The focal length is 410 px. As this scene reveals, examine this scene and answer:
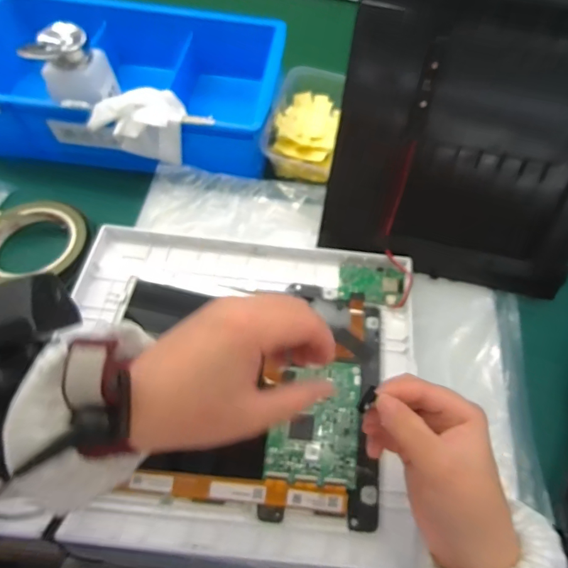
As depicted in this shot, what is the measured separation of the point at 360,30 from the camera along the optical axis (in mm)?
286

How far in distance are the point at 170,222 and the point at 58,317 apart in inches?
9.35

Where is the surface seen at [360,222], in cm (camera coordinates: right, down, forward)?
(7.3, -5.8, 38.1)

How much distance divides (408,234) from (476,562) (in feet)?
0.830

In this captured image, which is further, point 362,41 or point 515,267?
point 515,267

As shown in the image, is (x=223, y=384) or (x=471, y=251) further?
(x=471, y=251)

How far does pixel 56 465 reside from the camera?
0.188 metres

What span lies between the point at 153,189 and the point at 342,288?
223 millimetres

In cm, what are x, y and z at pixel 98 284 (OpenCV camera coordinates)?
(-17.0, 0.0, 40.0)

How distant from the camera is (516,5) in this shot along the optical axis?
26.1 cm

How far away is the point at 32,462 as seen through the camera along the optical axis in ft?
0.597

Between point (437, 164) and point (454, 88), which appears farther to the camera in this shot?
point (437, 164)

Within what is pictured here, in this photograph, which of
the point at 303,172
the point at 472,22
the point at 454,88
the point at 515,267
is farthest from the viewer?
the point at 303,172

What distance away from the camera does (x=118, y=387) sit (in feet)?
0.623

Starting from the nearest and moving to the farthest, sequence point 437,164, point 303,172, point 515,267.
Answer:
point 437,164 → point 515,267 → point 303,172

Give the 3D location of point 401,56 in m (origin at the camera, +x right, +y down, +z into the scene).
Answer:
(0.087, -0.169, 0.291)

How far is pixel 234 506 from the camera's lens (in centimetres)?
31.6

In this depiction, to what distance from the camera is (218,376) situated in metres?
0.193

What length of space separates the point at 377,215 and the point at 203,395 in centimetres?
24.7

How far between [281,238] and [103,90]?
228mm

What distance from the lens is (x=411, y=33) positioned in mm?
280

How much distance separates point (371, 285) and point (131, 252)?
23.5 cm

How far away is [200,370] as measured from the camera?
0.619 ft
